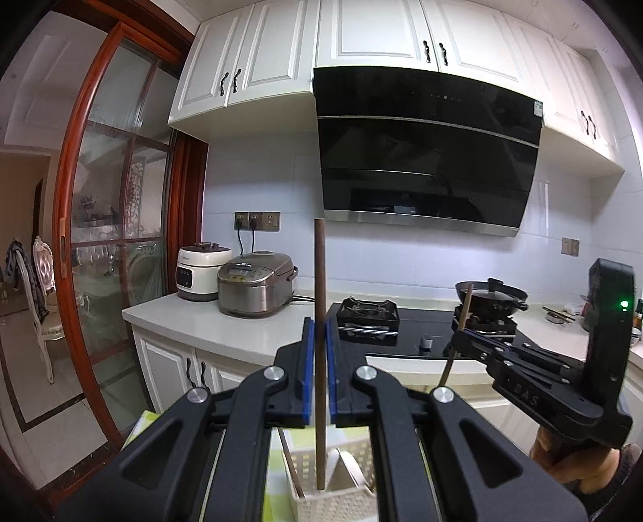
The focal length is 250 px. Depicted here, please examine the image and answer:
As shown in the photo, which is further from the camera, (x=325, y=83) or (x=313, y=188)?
(x=313, y=188)

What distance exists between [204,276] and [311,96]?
82.7 centimetres

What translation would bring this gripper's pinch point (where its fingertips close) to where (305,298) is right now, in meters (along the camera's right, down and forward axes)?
(-0.072, 0.124, 1.003)

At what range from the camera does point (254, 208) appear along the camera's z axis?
1207mm

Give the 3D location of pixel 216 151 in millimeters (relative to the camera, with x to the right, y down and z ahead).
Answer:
(-596, -639, 1219)

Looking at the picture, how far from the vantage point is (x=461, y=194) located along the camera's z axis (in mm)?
839

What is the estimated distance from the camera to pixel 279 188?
1.17 m

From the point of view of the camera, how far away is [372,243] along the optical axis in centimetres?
110.7

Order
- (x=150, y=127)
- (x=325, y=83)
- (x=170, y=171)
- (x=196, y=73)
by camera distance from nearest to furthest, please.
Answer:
(x=325, y=83)
(x=196, y=73)
(x=150, y=127)
(x=170, y=171)

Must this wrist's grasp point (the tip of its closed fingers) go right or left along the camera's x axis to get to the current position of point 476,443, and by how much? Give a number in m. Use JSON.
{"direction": "right", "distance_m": 0.048}

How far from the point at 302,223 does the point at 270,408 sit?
1.12m

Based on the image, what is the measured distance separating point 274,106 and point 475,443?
41.97 inches

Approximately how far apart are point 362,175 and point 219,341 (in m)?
0.76

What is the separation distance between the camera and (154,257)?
112.5 cm

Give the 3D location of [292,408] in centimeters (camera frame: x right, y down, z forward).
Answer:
(-0.9, 4.6, 6.9)

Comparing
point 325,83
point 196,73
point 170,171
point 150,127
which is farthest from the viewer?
point 170,171

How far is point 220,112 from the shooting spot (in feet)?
2.78

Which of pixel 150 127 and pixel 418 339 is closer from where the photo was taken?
pixel 418 339

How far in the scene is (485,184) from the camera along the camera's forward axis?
0.78 meters

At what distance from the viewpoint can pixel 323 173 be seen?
36.30 inches

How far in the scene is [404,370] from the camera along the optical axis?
0.55 meters

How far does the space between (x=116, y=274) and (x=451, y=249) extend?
1562 millimetres

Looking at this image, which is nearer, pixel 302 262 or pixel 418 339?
pixel 418 339

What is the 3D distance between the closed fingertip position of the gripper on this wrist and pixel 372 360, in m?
0.53

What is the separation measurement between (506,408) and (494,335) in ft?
0.88

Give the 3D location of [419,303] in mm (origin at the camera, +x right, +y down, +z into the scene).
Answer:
(450, 180, 1064)

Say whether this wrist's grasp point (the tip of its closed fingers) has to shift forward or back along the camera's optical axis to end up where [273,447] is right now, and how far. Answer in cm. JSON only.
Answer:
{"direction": "forward", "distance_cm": 25.6}
